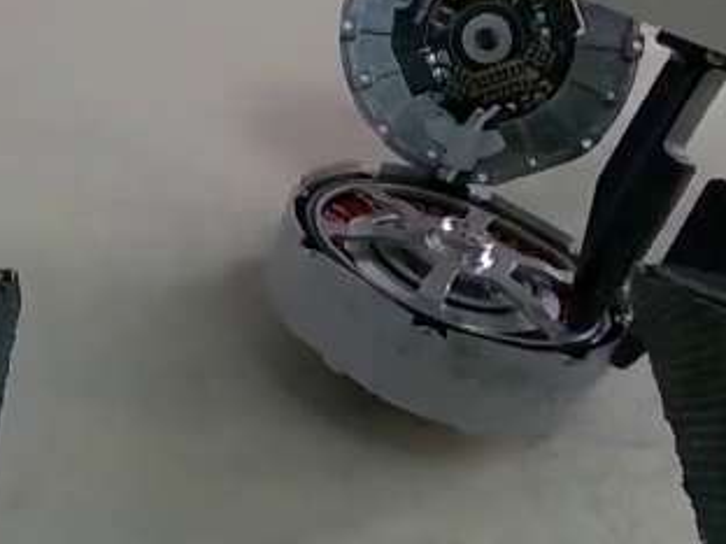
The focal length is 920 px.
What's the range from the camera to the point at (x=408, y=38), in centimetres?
around 23.8 cm
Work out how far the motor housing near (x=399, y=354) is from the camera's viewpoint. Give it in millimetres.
around 216 mm
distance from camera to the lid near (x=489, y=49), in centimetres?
around 23.6 cm
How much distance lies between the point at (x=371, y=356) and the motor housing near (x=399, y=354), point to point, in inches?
around 0.3 in
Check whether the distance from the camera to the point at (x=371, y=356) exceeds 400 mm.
no
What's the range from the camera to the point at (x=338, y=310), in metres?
around 0.219 m
